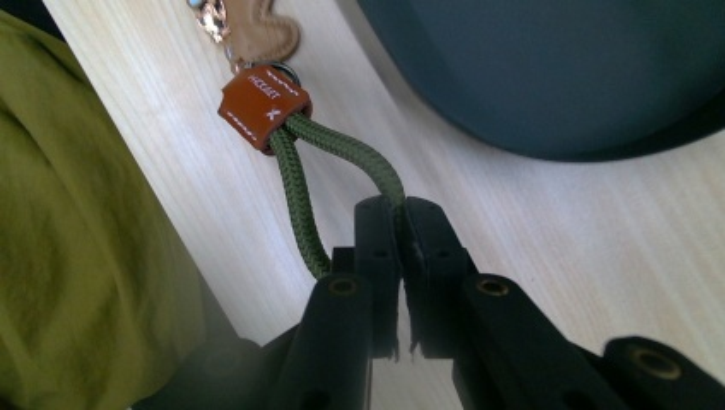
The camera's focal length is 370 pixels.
the yellow-green garment at pixel <77, 257> camera distance - 24.8 centimetres.
depth reading for the spot at pixel <303, 69> - 16.7 centimetres.
depth to the spot at pixel <277, 67> - 16.6 centimetres.
